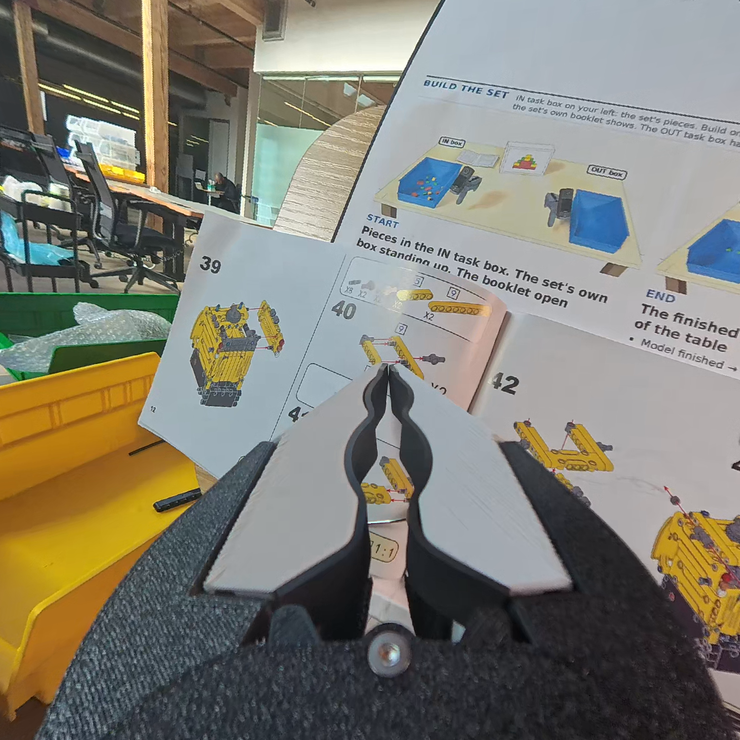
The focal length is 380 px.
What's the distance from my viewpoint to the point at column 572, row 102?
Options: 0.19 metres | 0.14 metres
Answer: 0.19 metres
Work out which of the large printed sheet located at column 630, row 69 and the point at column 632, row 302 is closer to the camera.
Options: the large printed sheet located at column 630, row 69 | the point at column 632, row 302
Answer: the point at column 632, row 302
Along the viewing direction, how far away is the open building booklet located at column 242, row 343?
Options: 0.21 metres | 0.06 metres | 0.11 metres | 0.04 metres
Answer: 0.21 metres
